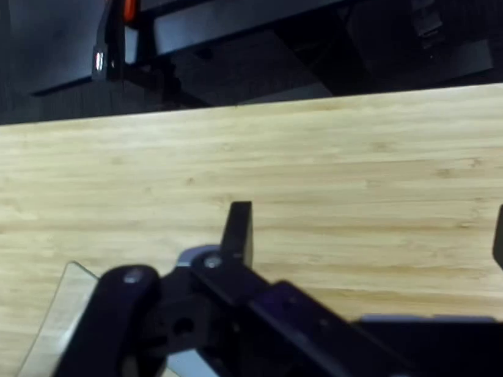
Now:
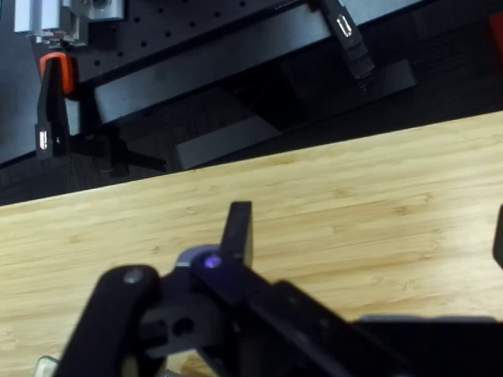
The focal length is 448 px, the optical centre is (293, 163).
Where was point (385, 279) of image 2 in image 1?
[415, 243]
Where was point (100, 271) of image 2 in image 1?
[135, 194]
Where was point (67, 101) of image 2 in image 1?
[127, 29]
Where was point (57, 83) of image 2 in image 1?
[118, 9]
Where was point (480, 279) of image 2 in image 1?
out of view
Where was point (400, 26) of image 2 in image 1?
[485, 4]
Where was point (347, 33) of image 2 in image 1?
out of view
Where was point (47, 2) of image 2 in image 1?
out of view
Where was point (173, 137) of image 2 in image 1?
[236, 94]
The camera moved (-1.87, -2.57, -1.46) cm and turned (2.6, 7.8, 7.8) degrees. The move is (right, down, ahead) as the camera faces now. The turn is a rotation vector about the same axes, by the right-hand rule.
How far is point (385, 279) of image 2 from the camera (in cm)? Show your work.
Same point in image 1: (415, 243)
Lens distortion: small
Without the rotation = (415, 243) rotated by (-2.6, -7.8, -7.8) degrees = (363, 249)
Disparity in y = 249 - 279 = -30 px
Pixels from centre = 249 - 163 = 86 px
Depth = (focal length · move down - pixels from centre · move ahead) / disparity = (448 · (-2.57) - 86 · (-1.46)) / (-30) = (-1151.36 - (-125.56)) / (-30) = -1025.8 / (-30) = 34.2 cm
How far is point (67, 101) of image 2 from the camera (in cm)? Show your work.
Same point in image 1: (127, 29)
Lens distortion: small
Without the rotation = (127, 29) rotated by (-2.6, -7.8, -7.8) degrees = (39, 72)
Disparity in y = 72 - 101 = -29 px
Pixels from centre = 72 - 163 = -91 px
Depth = (focal length · move down - pixels from centre · move ahead) / disparity = (448 · (-2.57) - (-91) · (-1.46)) / (-29) = (-1151.36 - 132.86) / (-29) = -1284.22 / (-29) = 44.3 cm
